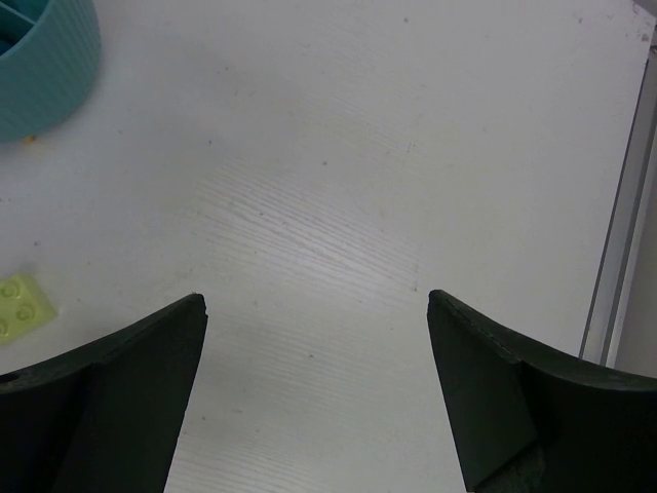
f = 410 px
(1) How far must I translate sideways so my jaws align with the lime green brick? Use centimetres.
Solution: left by 17.4 centimetres
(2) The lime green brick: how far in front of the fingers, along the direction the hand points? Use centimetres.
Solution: approximately 4.5 centimetres
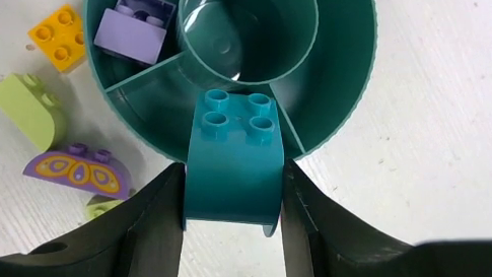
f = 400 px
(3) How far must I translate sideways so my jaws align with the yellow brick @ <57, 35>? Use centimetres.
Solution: left by 11.5 centimetres
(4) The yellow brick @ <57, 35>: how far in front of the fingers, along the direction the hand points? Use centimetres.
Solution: approximately 12.2 centimetres
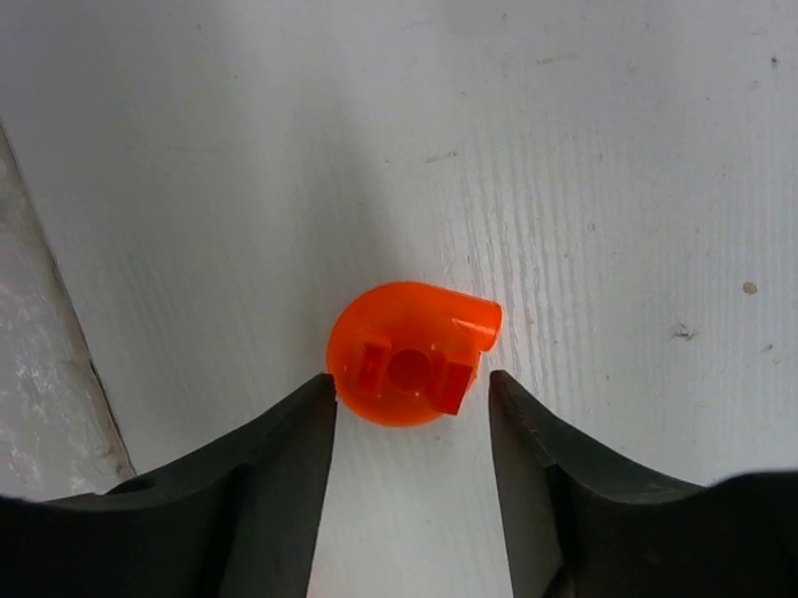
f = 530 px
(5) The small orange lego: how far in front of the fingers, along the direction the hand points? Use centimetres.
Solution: approximately 0.6 centimetres
